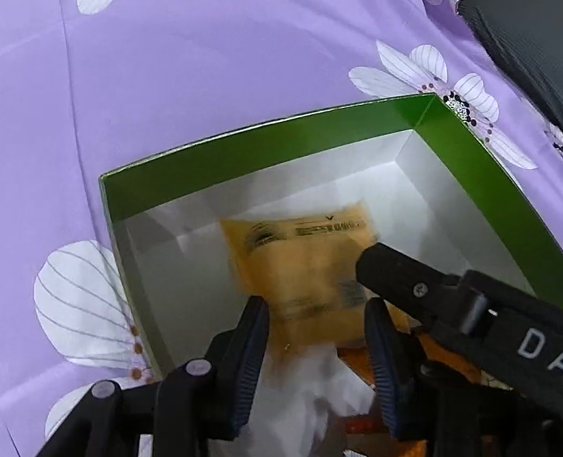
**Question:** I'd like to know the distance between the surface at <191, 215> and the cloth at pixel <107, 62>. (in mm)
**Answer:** 205 mm

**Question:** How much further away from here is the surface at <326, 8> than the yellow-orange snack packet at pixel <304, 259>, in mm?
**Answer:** 185 mm

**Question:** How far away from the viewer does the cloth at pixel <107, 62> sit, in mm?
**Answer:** 250 mm

